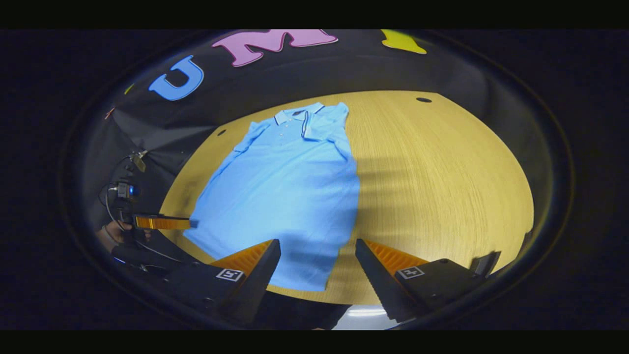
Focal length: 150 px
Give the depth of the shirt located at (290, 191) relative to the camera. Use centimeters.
Its depth is about 27.7 centimetres.
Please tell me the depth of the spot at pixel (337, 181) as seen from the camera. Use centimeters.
I'd estimate 26.1 centimetres.
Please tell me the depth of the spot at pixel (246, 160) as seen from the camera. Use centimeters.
Its depth is about 39.1 centimetres.
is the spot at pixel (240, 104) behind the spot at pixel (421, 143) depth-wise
Yes
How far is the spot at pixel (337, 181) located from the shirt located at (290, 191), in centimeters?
Just about 8.9 centimetres.
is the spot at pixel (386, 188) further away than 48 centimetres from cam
No
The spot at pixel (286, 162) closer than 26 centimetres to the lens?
No
